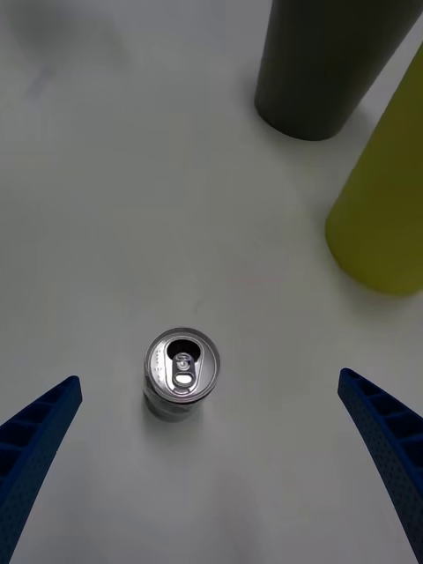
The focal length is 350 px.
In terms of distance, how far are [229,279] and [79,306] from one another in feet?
0.532

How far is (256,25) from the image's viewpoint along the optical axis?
0.690 m

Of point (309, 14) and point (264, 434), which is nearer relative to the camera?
point (264, 434)

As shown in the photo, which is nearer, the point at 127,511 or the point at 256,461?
the point at 127,511

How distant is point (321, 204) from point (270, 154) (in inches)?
4.29

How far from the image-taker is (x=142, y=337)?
13.56 inches

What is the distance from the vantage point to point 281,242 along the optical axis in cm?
43.2

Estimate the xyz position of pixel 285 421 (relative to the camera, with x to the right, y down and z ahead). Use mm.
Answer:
(75, 131, 329)

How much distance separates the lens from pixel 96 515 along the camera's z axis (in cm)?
26.7

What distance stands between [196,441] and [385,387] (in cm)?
20.6

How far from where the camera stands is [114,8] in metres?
0.631

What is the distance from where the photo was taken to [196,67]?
0.587m

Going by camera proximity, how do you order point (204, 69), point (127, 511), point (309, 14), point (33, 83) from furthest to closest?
point (204, 69) → point (33, 83) → point (309, 14) → point (127, 511)

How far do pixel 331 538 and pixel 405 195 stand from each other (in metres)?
0.307

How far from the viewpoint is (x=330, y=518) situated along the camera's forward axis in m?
0.296

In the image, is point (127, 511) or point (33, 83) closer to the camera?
point (127, 511)

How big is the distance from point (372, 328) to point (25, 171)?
1.462 feet

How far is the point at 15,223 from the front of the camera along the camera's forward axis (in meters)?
0.373

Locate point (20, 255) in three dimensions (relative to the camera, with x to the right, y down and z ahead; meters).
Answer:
(-0.194, -0.031, 0.356)

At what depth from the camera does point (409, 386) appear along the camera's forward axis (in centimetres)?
36.5

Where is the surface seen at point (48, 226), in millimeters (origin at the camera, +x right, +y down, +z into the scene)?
(-176, -64, 381)

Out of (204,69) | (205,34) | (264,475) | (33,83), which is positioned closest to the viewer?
(264,475)
